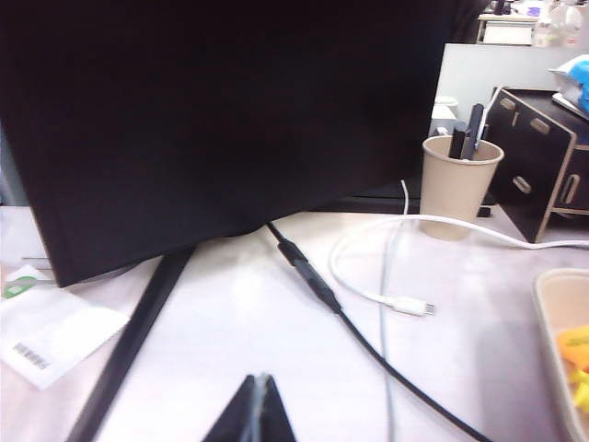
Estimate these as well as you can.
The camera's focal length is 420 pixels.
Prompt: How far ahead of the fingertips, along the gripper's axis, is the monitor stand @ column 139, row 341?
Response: 16.2 centimeters

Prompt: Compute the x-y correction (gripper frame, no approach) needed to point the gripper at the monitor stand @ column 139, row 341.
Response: Left by 11.2 centimeters / down by 14.7 centimeters

